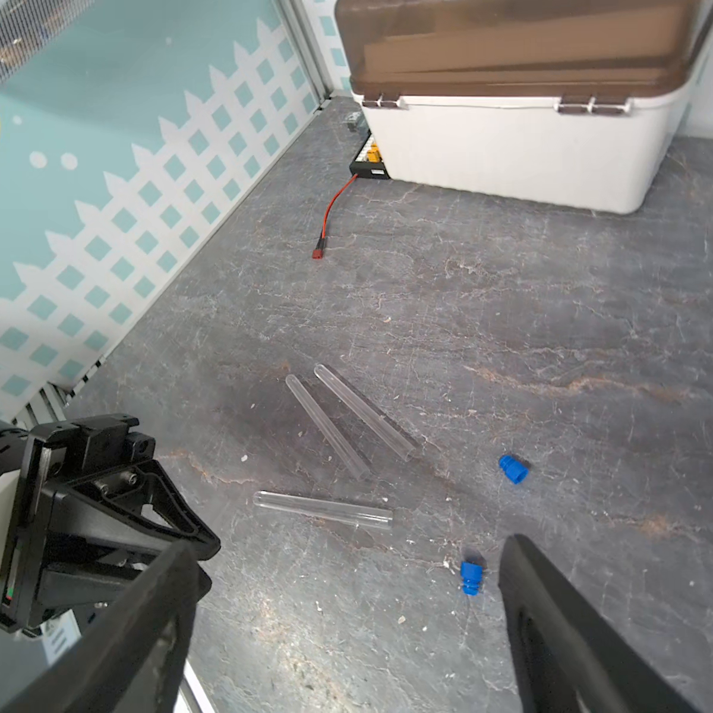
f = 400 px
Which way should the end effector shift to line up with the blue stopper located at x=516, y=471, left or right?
right
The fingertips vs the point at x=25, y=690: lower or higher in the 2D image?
higher
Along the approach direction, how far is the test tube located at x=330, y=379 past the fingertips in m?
~0.326m
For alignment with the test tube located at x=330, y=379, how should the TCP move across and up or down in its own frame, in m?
0.017m to the left; 0.146m down
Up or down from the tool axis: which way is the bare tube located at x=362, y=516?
down
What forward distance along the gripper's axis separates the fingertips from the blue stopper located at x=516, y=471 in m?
~0.191m
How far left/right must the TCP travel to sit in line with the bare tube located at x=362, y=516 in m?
0.015m to the right
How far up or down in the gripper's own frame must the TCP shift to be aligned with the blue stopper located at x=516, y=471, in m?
0.147m down
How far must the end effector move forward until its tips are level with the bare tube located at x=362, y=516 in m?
~0.200m
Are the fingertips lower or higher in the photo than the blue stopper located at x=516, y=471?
lower
